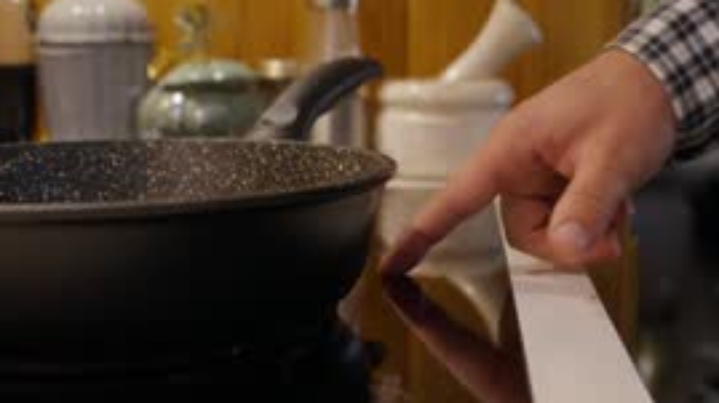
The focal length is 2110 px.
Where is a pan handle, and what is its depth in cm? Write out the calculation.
Location: (314, 97)
Opposite edges: (247, 137), (372, 60)
Apparent size = √((372 − 247)² + (137 − 60)²) = 147 px
True size ≈ 8.0 cm
Distance = focal length × true size / apparent size = 2110 × 8.0 / 147 = 114.8 cm
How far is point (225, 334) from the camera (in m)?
0.890
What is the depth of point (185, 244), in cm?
86.1
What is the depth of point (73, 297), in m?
0.858
